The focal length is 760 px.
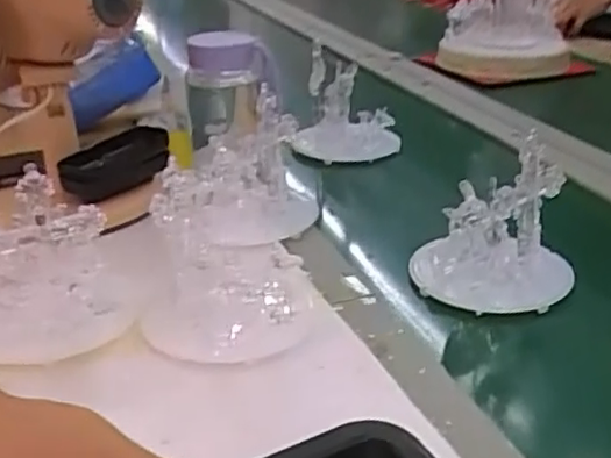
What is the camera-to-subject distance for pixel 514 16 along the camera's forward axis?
1.23m

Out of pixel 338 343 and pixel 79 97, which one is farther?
pixel 79 97

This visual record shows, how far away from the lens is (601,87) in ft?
3.95

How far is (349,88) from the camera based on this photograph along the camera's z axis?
922 millimetres

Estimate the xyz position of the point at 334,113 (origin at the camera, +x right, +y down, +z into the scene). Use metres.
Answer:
(0.035, -0.138, 0.905)

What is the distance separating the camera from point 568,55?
120.2 centimetres

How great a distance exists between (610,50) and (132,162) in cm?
83.4

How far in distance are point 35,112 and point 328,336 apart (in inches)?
14.59

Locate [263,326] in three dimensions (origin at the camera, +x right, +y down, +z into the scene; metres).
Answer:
(-0.030, 0.069, 0.535)

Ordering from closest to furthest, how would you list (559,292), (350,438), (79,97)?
1. (350,438)
2. (559,292)
3. (79,97)

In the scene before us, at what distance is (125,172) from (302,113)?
256 mm

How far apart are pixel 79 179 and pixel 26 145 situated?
9.3cm

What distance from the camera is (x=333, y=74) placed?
932mm

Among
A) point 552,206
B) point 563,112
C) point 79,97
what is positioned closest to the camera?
point 552,206

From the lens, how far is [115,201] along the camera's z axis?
28.60 inches

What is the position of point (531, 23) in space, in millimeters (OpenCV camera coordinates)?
(365, -332, 1220)

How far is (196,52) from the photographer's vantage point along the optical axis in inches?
30.80

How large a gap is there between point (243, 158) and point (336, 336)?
0.661 ft

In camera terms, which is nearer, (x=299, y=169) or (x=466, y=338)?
(x=466, y=338)

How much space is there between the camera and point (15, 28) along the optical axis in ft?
2.29

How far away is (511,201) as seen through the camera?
56.4cm

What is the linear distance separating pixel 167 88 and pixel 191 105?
185 mm

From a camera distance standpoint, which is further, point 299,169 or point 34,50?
point 299,169
